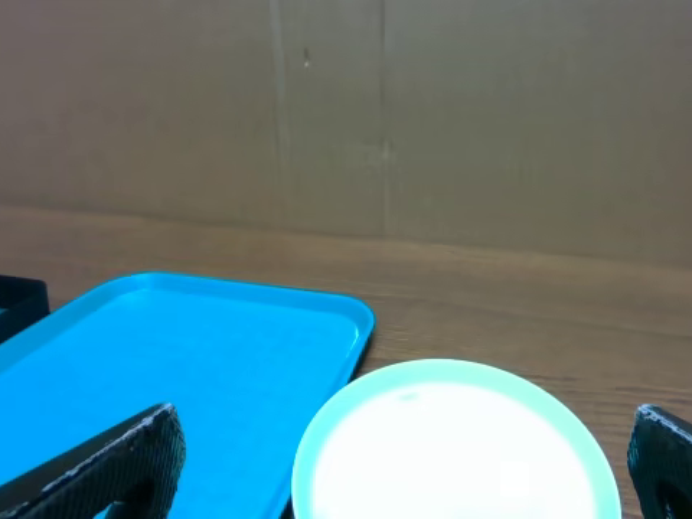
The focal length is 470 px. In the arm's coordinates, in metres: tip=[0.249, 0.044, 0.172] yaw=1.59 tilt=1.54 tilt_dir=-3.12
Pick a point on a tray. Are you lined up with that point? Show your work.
Tray: pixel (165, 345)
Going straight down, the gripper lands: below the picture
Offset right in the picture ≈ -0.215 m
Offset up in the picture ≈ 0.267 m
Picture right, in the arm's axes = (cos(yaw), sin(yaw)) = (cos(1.59), sin(1.59)) = (-0.019, 1.000)
Picture up, in the arm's axes = (-sin(yaw), cos(yaw)) = (-1.000, -0.019)
Move = offset right × picture right + offset up × picture up = -0.215 × (-0.019, 1.000) + 0.267 × (-1.000, -0.019) = (-0.263, -0.220) m
Target = tip + move = (0.249, 0.044) + (-0.263, -0.220) = (-0.014, -0.176) m
Distance to move = √((-0.263)² + (-0.220)²) = 0.343 m
Lined up (within 0.02 m)? 0.343 ≥ 0.02, so no
